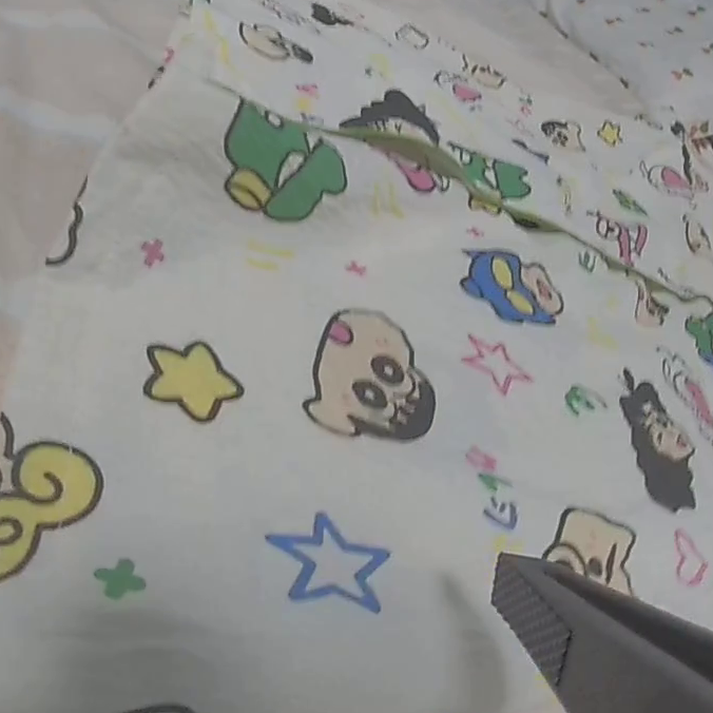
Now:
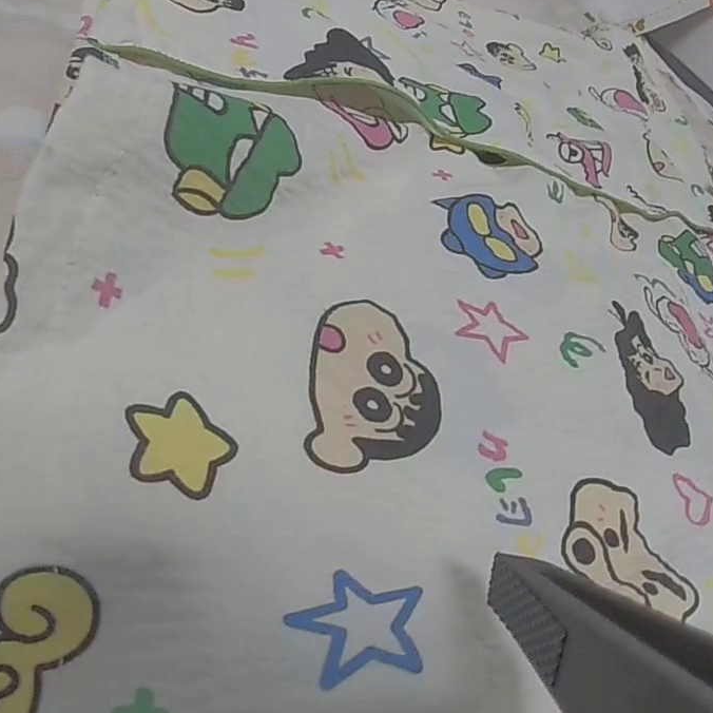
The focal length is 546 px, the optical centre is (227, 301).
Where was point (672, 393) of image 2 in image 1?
[681, 459]
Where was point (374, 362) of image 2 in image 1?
[378, 362]
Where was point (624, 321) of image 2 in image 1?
[633, 388]
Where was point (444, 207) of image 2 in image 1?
[470, 257]
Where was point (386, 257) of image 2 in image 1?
[406, 286]
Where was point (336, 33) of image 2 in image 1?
[394, 94]
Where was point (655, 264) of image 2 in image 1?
[678, 340]
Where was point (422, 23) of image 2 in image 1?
[479, 98]
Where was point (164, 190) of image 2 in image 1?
[216, 182]
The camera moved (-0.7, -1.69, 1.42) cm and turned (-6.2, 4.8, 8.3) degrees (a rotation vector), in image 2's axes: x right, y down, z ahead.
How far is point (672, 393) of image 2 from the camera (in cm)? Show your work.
In image 1: (681, 459)
Lens distortion: too large to triangulate
Depth by eye ~ 17.0 cm
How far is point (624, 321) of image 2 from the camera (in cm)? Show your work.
In image 1: (633, 388)
Lens distortion: too large to triangulate
Depth by eye ~ 18.8 cm
